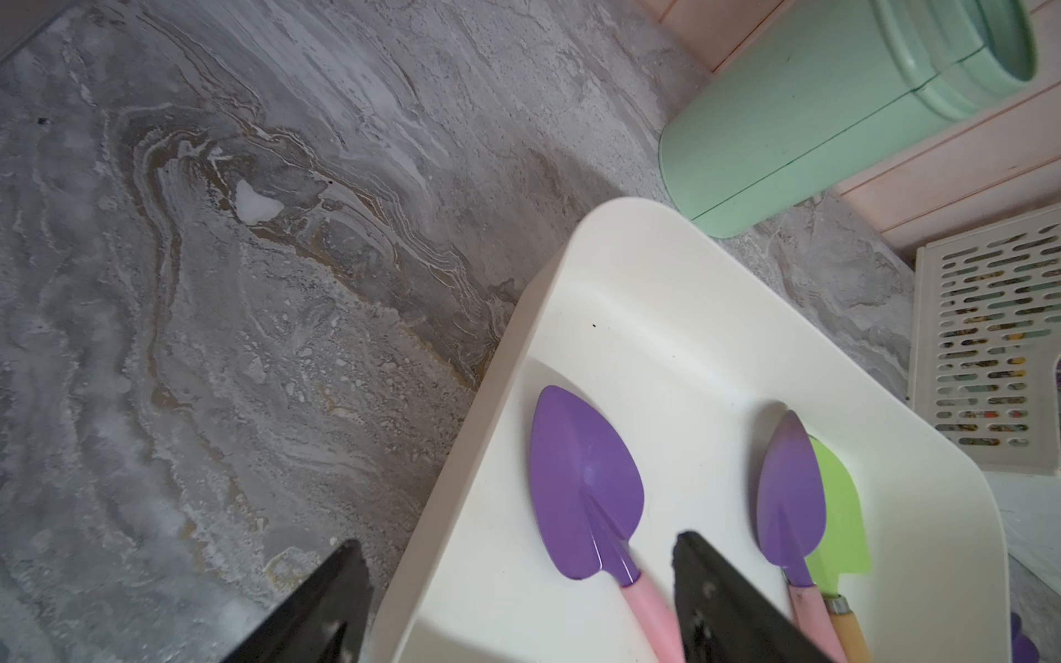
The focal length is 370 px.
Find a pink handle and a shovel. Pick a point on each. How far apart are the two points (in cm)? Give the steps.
Pink handle: pixel (657, 620), depth ≈ 20.2 cm
Shovel: pixel (587, 491), depth ≈ 20.1 cm
Gap in the image plane ≈ 7.6 cm
Depth gap = 20.2 - 20.1 = 0.1 cm
Distance = √(gap in the image plane² + depth gap²) = √(7.6² + 0.1²) = 7.6 cm
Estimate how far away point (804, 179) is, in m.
0.22
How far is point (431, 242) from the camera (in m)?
0.21
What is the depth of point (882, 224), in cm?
41.4
